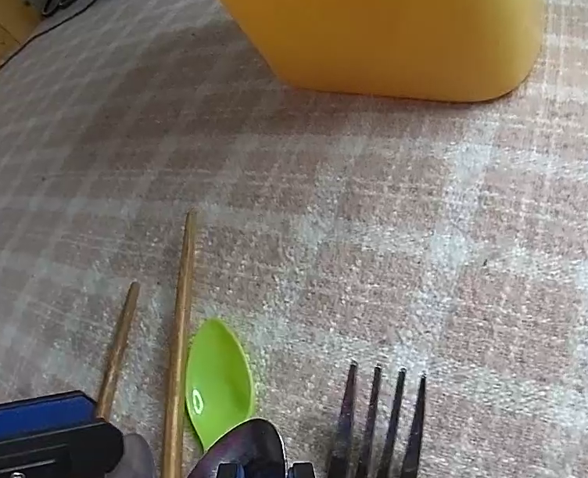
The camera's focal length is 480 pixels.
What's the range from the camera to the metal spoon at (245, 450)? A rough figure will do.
12 centimetres

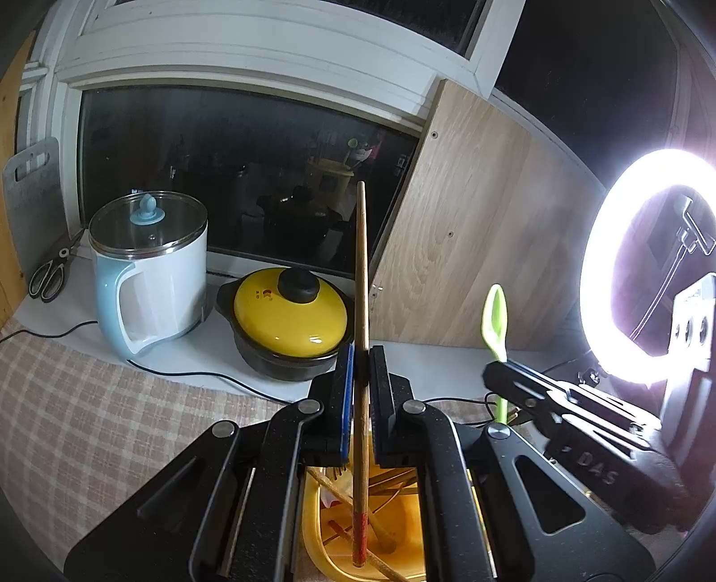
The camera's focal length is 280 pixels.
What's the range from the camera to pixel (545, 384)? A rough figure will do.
12 centimetres

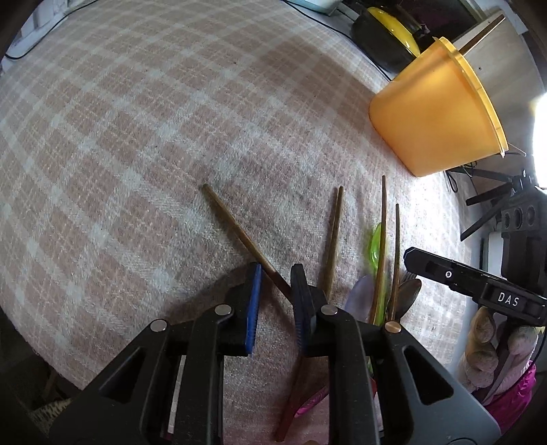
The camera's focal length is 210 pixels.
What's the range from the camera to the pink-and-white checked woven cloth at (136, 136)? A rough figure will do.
11 centimetres

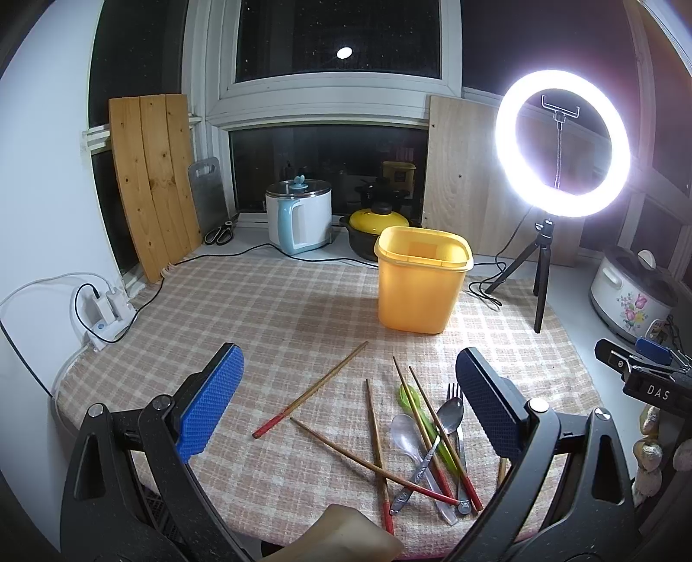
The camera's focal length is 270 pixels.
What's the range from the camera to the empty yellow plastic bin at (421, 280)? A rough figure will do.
36 centimetres

